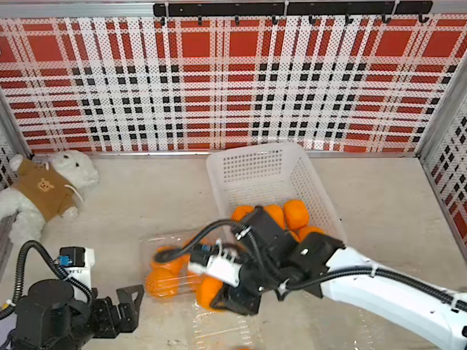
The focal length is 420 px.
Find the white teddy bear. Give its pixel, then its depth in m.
(40, 191), 1.052 m
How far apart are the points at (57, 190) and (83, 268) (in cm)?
49.1
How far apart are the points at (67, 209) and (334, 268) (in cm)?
73.4
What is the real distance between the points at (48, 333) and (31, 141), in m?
0.845
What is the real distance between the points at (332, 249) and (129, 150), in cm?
85.0
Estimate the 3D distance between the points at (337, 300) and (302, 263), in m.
0.066
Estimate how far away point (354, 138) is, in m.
1.259
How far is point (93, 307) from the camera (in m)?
0.629
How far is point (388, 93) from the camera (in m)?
1.123
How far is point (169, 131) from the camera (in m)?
1.246
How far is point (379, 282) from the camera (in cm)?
51.8
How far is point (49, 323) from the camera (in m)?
0.517
